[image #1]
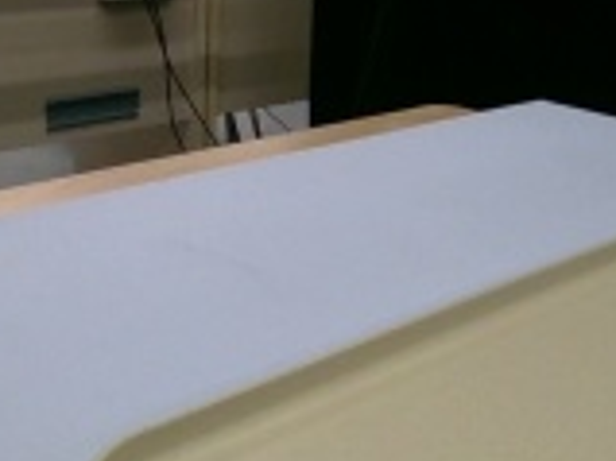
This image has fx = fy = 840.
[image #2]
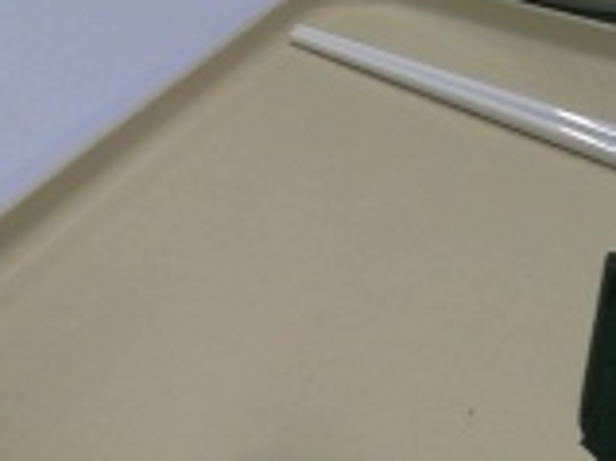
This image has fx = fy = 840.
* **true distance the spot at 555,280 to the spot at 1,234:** 14.6 cm.
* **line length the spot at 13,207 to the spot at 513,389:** 13.5 cm.
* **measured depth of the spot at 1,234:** 21.9 cm.
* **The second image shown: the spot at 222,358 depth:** 20.3 cm.
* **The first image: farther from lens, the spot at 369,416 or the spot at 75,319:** The spot at 75,319.
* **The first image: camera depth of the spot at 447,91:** 139.4 cm.
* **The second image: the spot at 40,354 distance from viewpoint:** 19.9 cm.
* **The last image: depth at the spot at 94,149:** 24.5 cm.
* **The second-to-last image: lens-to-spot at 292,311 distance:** 36.9 cm.
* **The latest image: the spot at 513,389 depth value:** 20.3 cm.
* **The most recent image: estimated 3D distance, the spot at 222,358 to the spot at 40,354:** 4.5 cm.
